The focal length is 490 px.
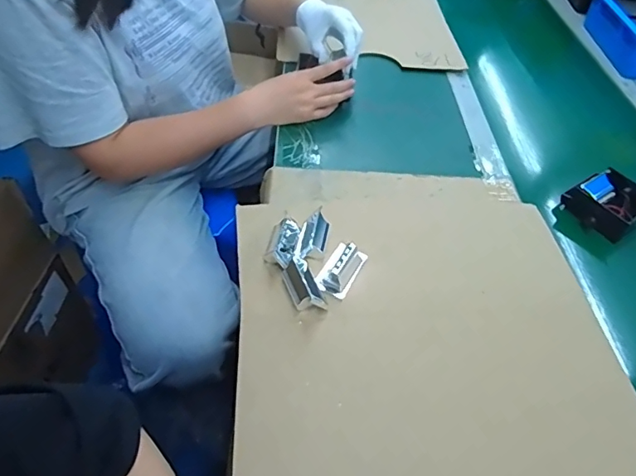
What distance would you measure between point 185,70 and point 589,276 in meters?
0.943

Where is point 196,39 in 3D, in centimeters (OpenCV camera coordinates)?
(-19.3, -31.9, 76.8)

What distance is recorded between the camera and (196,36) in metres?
0.770

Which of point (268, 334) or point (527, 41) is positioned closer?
point (268, 334)

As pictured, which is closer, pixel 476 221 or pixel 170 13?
pixel 476 221

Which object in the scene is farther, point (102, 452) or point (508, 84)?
point (508, 84)

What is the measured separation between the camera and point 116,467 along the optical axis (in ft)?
1.215

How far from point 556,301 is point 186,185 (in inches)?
24.30

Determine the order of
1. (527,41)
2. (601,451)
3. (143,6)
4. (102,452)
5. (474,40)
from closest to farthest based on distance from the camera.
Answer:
1. (102,452)
2. (601,451)
3. (143,6)
4. (527,41)
5. (474,40)

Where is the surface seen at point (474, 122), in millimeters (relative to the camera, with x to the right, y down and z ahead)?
(267, -199, 812)

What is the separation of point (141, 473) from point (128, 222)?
468 mm

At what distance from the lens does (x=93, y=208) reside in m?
0.805

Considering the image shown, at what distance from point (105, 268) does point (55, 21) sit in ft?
1.139

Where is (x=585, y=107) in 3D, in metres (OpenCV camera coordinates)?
(0.677, -0.333, 1.189)

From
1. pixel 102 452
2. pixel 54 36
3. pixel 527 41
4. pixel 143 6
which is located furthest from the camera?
pixel 527 41

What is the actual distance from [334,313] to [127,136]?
15.68 inches

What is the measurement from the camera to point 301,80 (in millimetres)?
711

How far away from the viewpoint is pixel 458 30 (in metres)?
1.591

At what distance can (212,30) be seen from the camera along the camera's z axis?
802 mm

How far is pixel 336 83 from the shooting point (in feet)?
2.424

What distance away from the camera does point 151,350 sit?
693 millimetres

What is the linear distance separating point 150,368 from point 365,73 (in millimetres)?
602

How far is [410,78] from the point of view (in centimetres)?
86.6
